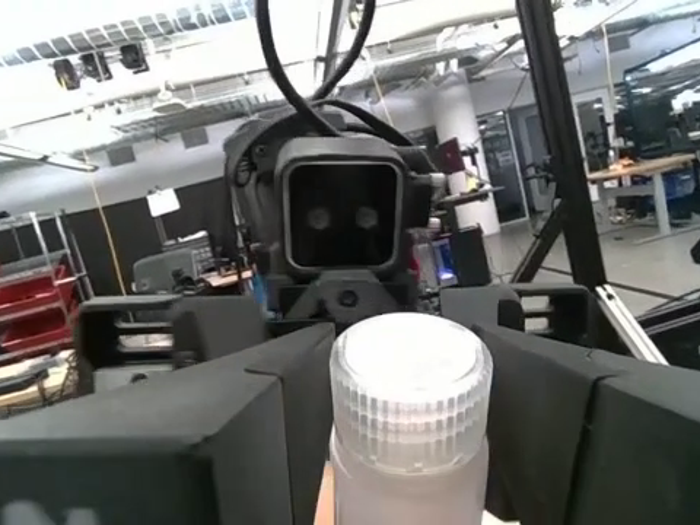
distance the surface at 108,279 and the surface at 72,201
A: 30 centimeters
B: 53 centimeters
C: 93 centimeters
-> C
How far does the camera sit from the surface at 279,410?
A: 7 centimeters
B: 26 centimeters
C: 13 centimeters
-> A
Say how far the surface at 271,337 is from the surface at 279,410.
A: 11 centimeters
B: 5 centimeters
-> A
Of the surface at 188,70 and the surface at 271,337, which one is farther from the camera?
A: the surface at 188,70
B: the surface at 271,337
-> A
Which object has the greater depth, the surface at 108,279 or the surface at 9,407?
A: the surface at 108,279
B: the surface at 9,407
-> A
Compute the depth of the surface at 72,201 in camera coordinates.
A: 462 centimeters
B: 231 centimeters
C: 116 centimeters
-> A
